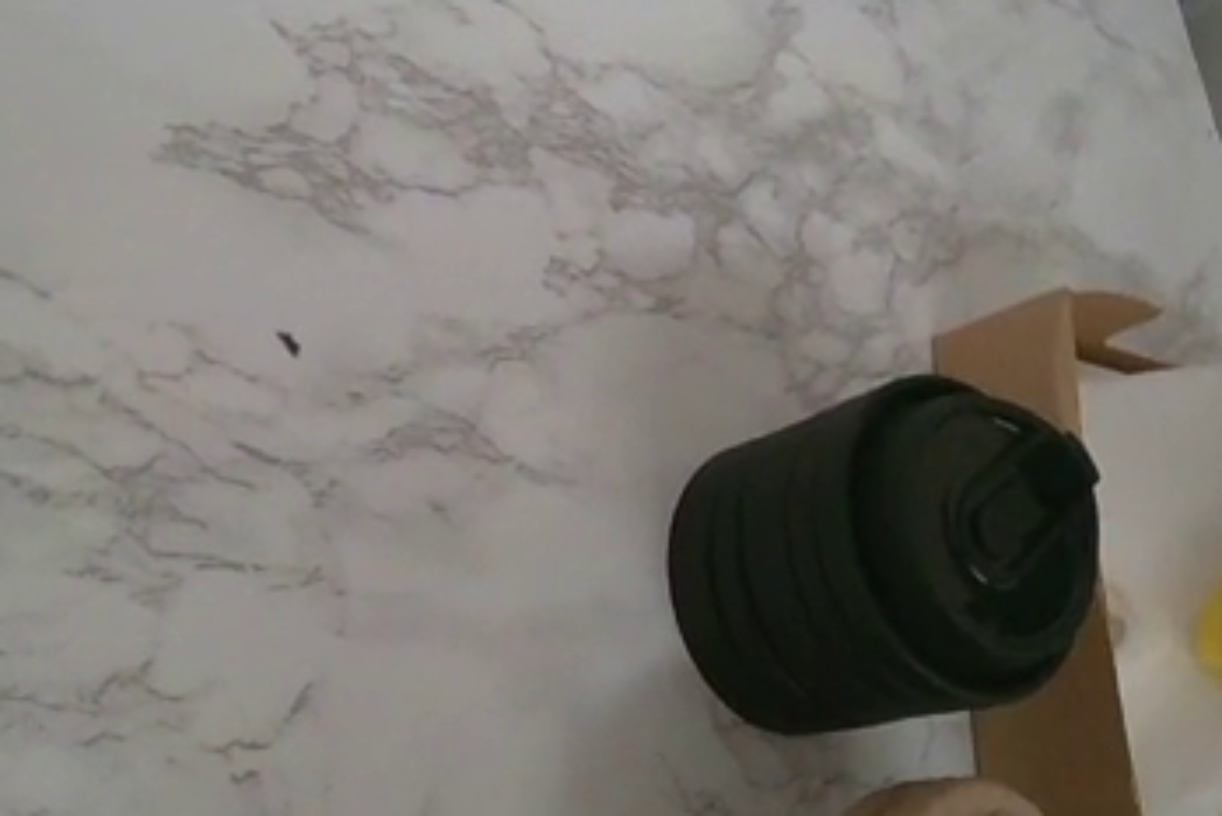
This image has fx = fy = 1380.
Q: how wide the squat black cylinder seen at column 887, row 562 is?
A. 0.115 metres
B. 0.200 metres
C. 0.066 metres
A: A. 0.115 metres
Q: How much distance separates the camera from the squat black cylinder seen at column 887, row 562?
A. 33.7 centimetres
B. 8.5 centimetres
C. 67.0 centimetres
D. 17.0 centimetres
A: A. 33.7 centimetres
